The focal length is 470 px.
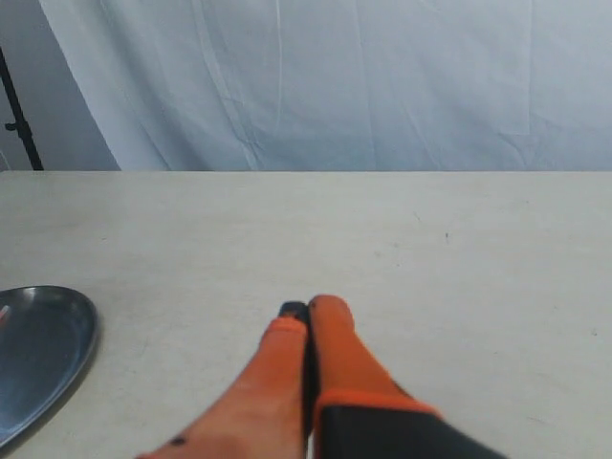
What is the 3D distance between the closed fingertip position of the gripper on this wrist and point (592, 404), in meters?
0.289

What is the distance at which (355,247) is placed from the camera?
53.3 cm

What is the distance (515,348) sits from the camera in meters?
0.368

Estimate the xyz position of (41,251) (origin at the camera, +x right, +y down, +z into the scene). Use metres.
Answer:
(-0.366, 0.058, 0.661)

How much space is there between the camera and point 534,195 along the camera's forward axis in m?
0.568

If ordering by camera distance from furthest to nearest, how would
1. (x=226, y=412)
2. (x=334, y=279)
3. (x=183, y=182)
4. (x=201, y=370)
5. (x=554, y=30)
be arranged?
(x=183, y=182), (x=554, y=30), (x=334, y=279), (x=201, y=370), (x=226, y=412)

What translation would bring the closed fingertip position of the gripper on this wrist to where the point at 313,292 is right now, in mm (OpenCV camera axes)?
(7, 49, 354)

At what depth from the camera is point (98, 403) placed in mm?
389

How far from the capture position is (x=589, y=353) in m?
0.353

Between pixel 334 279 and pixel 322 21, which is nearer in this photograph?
pixel 334 279

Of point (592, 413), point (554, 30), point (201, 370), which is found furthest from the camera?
point (554, 30)

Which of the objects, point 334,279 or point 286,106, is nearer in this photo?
point 334,279

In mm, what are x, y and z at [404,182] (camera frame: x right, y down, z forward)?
(140, -39, 658)

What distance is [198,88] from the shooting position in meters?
0.897

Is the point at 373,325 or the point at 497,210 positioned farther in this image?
the point at 497,210

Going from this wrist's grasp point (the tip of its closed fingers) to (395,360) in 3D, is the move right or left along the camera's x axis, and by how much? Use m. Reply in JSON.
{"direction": "right", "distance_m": 0.071}

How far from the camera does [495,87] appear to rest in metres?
0.722

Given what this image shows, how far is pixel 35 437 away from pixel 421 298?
13.25 inches

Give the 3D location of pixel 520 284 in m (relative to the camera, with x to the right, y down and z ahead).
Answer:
(0.197, 0.068, 0.433)

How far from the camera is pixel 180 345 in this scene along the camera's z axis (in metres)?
0.436

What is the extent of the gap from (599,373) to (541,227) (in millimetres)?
202

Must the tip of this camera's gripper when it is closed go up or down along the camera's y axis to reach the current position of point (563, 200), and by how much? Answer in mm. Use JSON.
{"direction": "up", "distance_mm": 45}

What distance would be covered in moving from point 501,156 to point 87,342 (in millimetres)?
652

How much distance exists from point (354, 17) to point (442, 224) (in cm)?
38.0

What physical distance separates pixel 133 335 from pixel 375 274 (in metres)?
0.246

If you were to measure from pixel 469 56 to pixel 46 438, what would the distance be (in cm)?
69.6

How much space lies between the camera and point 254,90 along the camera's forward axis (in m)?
0.858
